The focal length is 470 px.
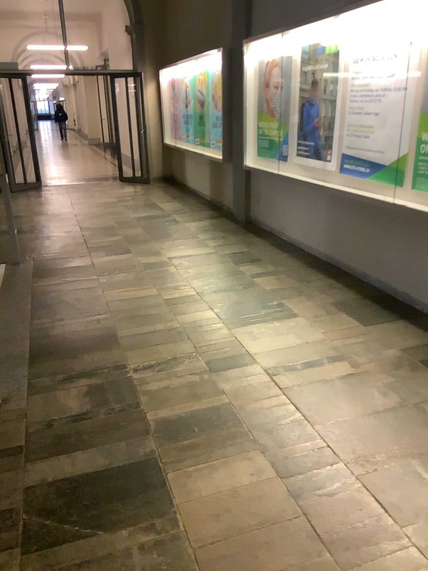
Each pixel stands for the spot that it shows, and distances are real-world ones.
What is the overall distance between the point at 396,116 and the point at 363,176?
0.60 meters

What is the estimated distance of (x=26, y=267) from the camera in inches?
188

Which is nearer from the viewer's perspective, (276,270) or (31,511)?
(31,511)

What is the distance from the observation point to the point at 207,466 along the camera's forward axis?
209 cm

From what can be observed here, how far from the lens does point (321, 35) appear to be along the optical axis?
4199 millimetres

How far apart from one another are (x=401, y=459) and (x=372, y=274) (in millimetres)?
2237

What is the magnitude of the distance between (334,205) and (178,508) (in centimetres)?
335

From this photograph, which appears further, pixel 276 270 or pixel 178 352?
pixel 276 270

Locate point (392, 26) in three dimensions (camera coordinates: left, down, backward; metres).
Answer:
(-1.31, -1.85, -3.46)

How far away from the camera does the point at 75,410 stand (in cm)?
249

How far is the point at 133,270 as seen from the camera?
4.63 m

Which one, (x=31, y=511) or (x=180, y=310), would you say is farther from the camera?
(x=180, y=310)

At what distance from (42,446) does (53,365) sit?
2.56 ft

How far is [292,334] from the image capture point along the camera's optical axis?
10.8 ft

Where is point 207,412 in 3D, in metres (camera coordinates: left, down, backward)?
(0.03, 0.69, -2.47)

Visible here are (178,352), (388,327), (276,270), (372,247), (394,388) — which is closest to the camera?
(394,388)

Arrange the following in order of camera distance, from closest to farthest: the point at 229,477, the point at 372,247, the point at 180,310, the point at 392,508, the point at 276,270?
1. the point at 392,508
2. the point at 229,477
3. the point at 180,310
4. the point at 372,247
5. the point at 276,270

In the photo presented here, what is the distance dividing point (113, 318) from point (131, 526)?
195 centimetres

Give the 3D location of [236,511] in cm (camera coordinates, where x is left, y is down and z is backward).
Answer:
(-9, 91, -186)

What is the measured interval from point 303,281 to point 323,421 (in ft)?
6.71

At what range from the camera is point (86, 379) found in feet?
9.15

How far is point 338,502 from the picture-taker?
188 cm

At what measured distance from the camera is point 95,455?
2.17 m
